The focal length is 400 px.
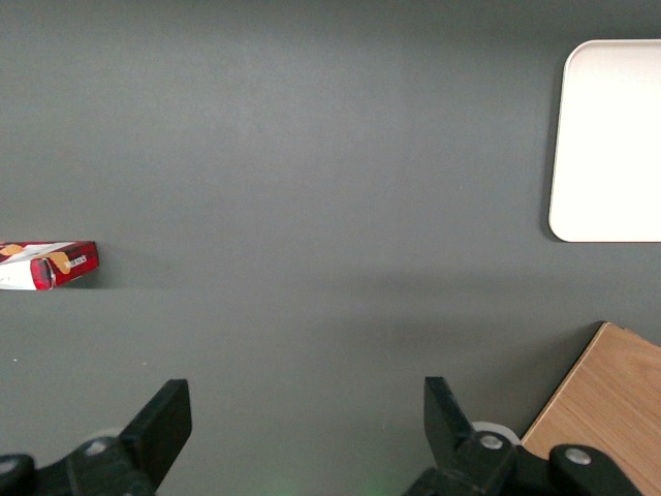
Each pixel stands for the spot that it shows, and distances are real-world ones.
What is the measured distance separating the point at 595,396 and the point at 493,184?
32.7cm

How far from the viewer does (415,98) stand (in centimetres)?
54.2

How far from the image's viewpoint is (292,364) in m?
0.62

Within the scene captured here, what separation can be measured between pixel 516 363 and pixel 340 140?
0.43m

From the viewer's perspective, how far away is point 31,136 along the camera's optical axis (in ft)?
1.83

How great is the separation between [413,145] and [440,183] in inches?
2.59

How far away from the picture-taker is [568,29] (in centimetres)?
52.1

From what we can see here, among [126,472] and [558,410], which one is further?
[558,410]

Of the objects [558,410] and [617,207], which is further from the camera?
[558,410]

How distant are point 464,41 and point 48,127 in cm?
58.1

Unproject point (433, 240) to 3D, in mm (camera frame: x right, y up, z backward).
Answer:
(145, 19, -582)

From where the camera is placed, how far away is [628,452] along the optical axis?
1.562ft

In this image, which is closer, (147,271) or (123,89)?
(123,89)

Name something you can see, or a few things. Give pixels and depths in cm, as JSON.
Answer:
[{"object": "cabinet", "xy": [604, 403], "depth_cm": 53.3}, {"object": "tray", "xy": [609, 138], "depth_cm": 54.5}]

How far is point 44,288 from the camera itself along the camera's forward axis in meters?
0.50

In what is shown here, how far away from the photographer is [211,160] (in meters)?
0.56

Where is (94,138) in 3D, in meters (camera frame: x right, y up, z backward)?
(-0.335, 0.160, -0.558)

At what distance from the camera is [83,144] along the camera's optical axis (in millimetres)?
559
